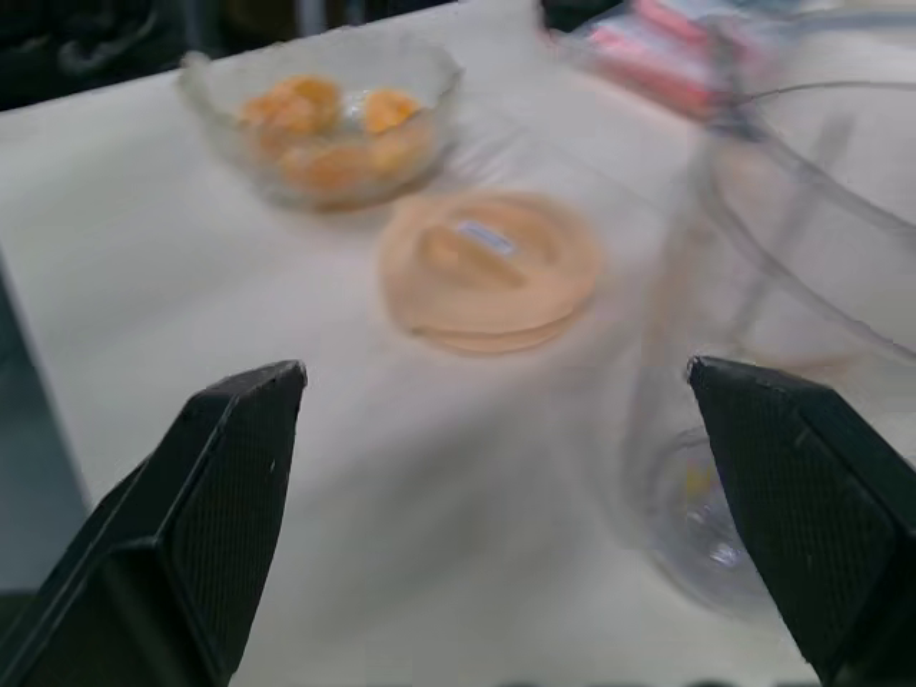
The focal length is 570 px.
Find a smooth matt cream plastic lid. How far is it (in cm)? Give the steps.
Position in the image: (488, 271)
Endpoints: (379, 272), (600, 272)
Apparent size = 600 - 379 = 221 px
True size ≈ 13.2 cm
Depth = focal length × true size / apparent size = 570 × 13.2 / 221 = 34.0 cm
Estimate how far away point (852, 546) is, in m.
0.062
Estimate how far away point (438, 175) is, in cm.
42.5
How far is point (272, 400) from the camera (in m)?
0.084
